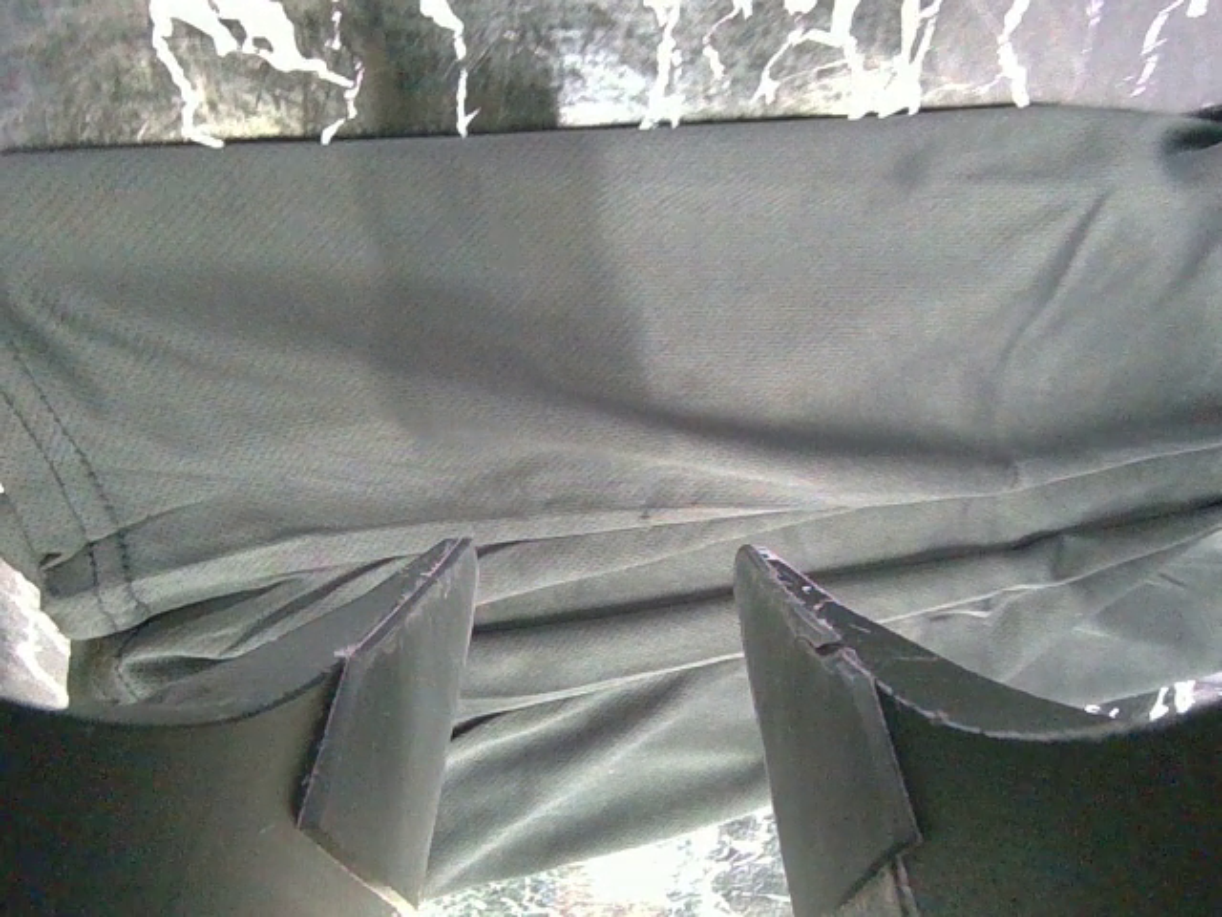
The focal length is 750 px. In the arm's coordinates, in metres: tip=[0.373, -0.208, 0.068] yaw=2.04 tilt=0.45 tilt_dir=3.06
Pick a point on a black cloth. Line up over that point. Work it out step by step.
Black cloth: pixel (905, 354)
Where the gripper would land: (554, 438)
Error right in the image ≈ 0.098 m
Error up in the image ≈ 0.017 m
Image right, in the arm's axes = (cos(yaw), sin(yaw)) = (cos(2.04), sin(2.04)) = (-0.452, 0.892)
Image up, in the arm's axes = (-sin(yaw), cos(yaw)) = (-0.892, -0.452)
Move = error right · image right + error up · image up = 0.098 · (-0.452, 0.892) + 0.017 · (-0.892, -0.452) = (-0.059, 0.080) m
Goal = tip + move = (0.373, -0.208) + (-0.059, 0.080) = (0.314, -0.128) m
Distance to move = √((-0.059)² + 0.080²) = 0.099 m
Already lined up (within 0.02 m)? 0.099 ≥ 0.02, so no
